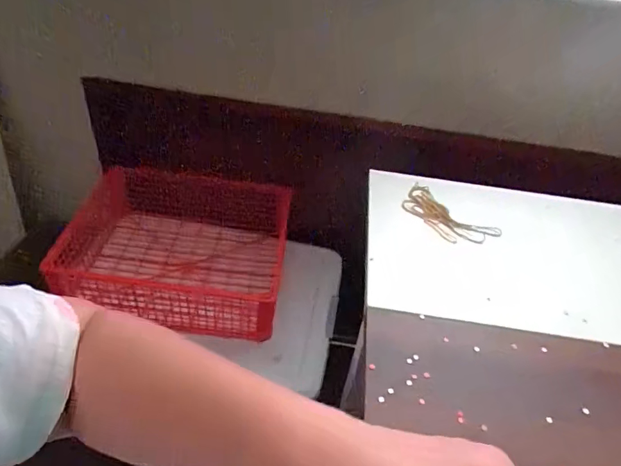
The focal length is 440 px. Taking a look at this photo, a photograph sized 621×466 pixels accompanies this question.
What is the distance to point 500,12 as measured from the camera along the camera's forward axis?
755 mm

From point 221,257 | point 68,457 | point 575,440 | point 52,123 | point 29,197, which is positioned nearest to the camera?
point 575,440

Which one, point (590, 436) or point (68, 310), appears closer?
point (68, 310)

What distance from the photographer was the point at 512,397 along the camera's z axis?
0.418 m

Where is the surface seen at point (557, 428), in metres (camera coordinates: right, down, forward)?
(0.224, 0.178, 0.401)

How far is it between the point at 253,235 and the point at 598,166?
81.7 cm

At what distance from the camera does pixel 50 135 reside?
0.786 meters

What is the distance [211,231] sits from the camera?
1091 mm

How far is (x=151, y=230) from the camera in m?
1.108

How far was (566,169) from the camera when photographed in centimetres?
101.4

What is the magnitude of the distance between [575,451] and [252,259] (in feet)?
2.639

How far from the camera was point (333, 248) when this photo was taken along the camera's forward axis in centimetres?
115.3

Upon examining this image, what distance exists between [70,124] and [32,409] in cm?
65.0

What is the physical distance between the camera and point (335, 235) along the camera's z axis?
43.87 inches

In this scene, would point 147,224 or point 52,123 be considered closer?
point 52,123

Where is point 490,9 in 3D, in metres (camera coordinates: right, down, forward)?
(0.302, -0.374, 0.739)

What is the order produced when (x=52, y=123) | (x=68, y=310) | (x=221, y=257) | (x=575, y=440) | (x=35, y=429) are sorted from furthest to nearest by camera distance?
1. (x=221, y=257)
2. (x=52, y=123)
3. (x=575, y=440)
4. (x=68, y=310)
5. (x=35, y=429)

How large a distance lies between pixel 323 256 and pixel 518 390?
77.9cm

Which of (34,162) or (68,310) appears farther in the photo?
(34,162)

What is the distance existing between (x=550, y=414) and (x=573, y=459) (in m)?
0.040

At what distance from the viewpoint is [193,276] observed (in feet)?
3.605

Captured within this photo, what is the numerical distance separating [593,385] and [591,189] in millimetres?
755

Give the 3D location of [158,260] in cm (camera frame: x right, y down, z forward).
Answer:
(-38.1, 7.0, 110.2)
